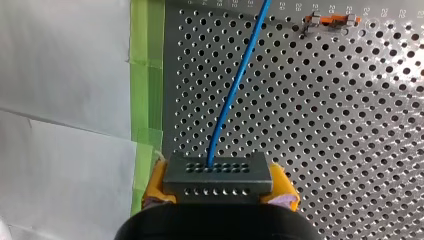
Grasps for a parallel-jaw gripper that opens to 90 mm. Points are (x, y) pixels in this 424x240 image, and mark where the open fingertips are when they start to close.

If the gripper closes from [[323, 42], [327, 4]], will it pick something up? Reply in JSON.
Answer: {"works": true}

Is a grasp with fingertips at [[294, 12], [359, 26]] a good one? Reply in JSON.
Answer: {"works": true}

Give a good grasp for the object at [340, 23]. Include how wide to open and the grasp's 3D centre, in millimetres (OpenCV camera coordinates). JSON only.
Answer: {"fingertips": [[322, 42], [328, 3]], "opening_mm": 31, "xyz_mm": [95, -89, 256]}

